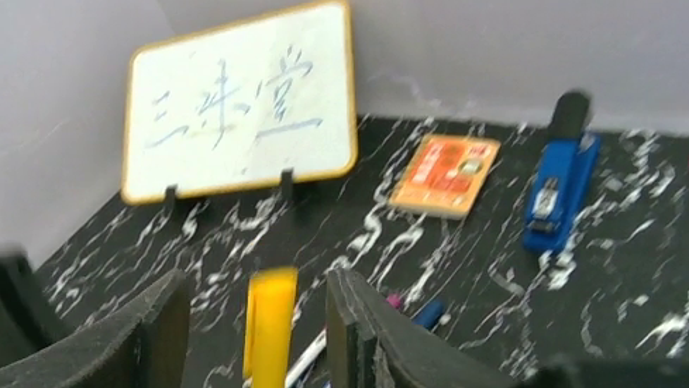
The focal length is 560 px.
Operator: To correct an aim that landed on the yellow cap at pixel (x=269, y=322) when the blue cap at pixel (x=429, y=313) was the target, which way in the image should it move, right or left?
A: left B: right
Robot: B
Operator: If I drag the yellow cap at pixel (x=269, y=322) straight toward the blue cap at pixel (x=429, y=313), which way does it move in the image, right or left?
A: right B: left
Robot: A
